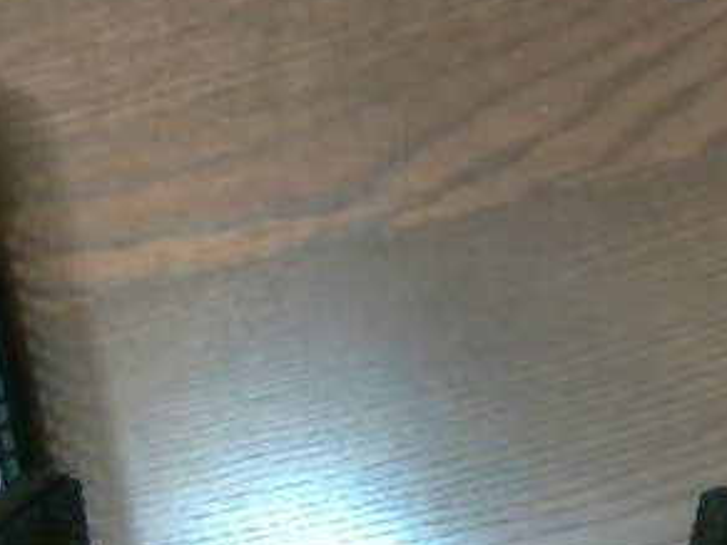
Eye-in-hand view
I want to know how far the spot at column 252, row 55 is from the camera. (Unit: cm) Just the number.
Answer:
36.3
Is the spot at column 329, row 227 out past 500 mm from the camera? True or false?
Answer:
false
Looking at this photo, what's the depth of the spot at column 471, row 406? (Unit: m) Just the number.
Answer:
0.361
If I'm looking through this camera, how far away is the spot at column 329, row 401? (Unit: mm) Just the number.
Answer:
369
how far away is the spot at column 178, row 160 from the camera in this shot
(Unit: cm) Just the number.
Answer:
37.1
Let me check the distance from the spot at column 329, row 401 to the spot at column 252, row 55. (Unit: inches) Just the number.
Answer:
6.3
